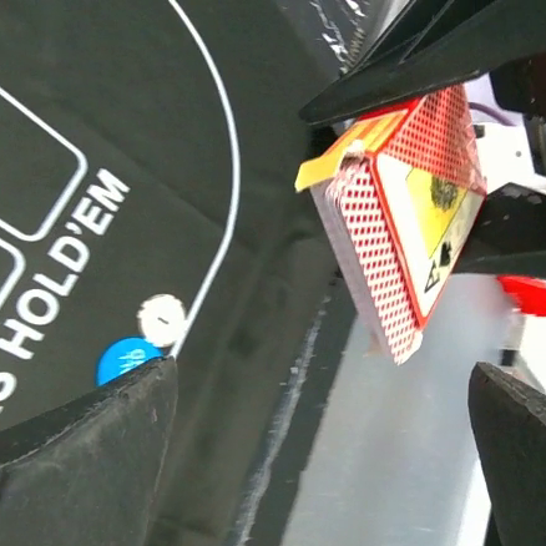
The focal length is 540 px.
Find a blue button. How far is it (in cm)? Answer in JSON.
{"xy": [134, 348], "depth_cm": 38.4}
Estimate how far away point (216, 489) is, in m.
0.445
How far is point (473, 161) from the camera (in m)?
0.213
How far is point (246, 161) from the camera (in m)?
0.470
